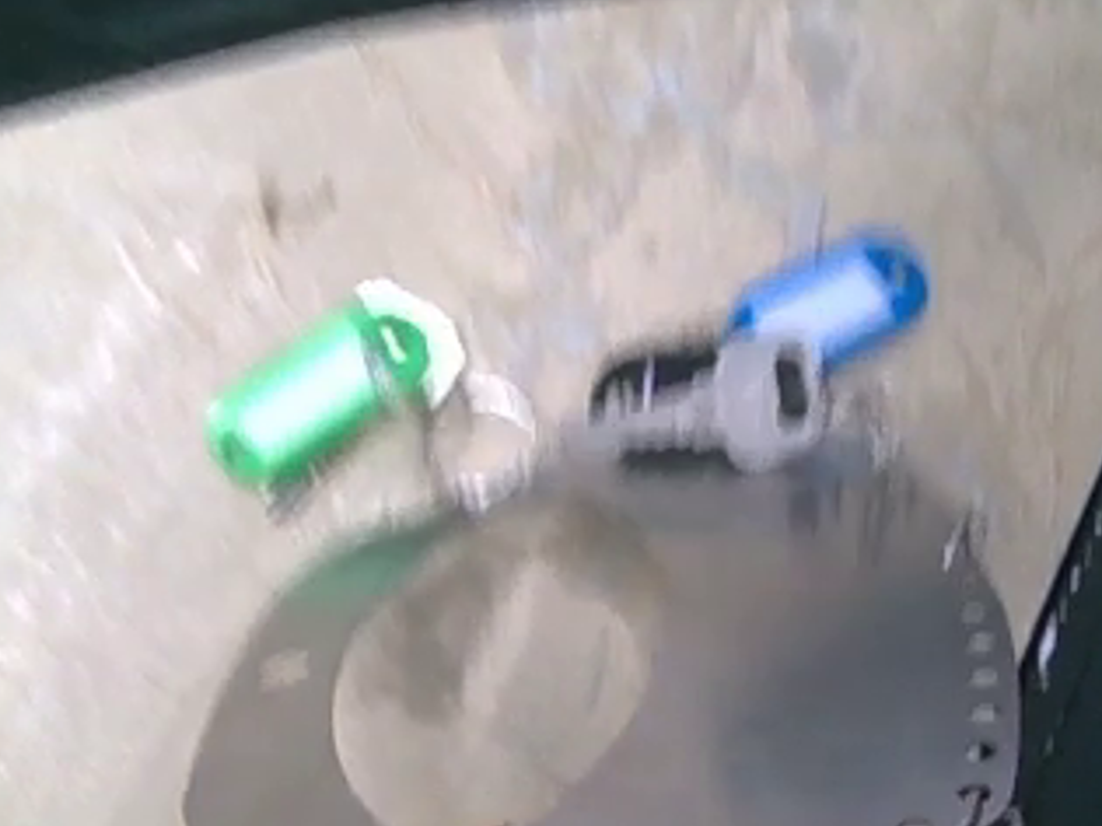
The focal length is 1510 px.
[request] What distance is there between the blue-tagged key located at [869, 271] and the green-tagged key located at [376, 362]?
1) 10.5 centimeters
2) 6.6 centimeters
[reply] 1) 10.5 centimeters
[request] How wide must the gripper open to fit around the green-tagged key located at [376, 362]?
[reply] 2.3 centimeters.
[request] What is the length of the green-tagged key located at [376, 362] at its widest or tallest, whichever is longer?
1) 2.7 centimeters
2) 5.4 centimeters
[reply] 2) 5.4 centimeters
